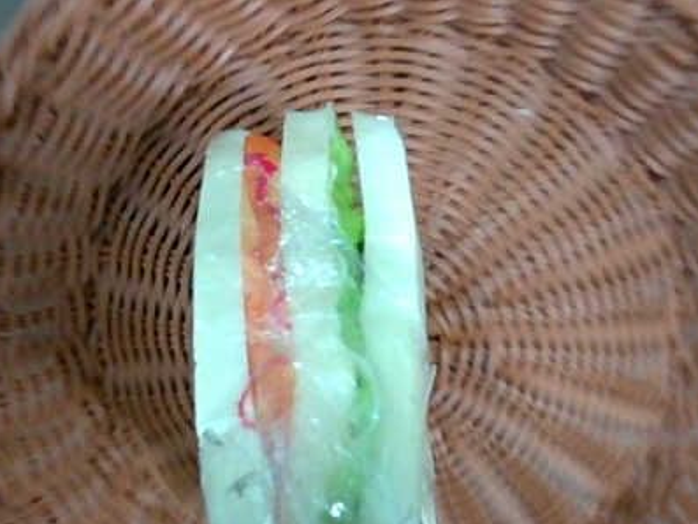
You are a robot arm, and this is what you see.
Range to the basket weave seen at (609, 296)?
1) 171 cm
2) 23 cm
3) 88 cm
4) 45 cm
2
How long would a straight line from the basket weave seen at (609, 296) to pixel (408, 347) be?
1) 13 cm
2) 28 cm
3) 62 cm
1
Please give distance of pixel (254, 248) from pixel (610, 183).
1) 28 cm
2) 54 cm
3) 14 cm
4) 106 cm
3
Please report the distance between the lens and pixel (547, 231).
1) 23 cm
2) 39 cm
1
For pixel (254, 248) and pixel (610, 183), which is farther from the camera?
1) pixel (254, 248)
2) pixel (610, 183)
2
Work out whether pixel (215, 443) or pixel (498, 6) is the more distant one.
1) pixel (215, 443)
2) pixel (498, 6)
2
